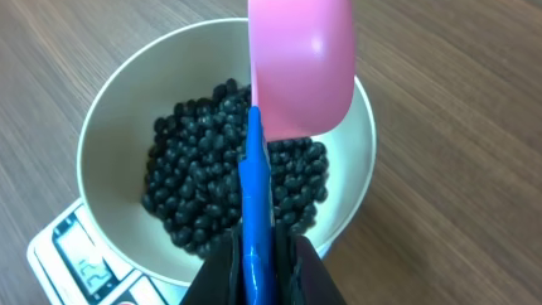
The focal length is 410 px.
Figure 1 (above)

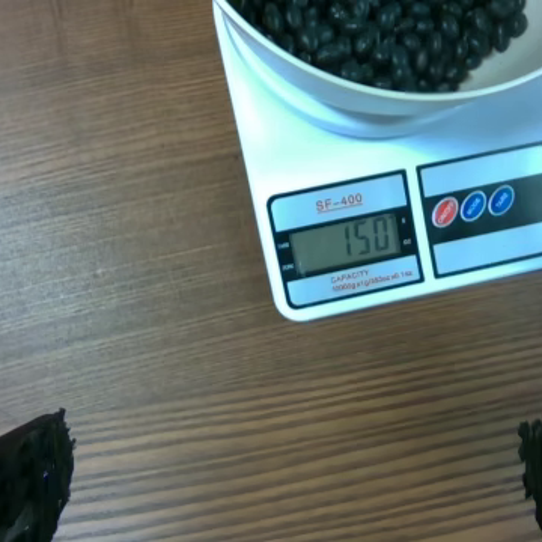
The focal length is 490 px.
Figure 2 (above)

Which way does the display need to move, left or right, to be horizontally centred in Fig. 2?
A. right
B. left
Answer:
B.
